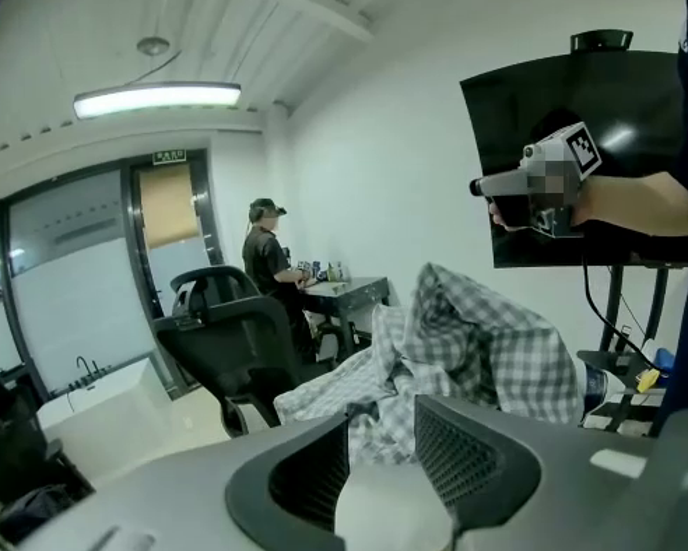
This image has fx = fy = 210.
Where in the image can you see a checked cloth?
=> (488,340)
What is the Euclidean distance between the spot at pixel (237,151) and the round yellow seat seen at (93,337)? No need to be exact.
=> not in the image
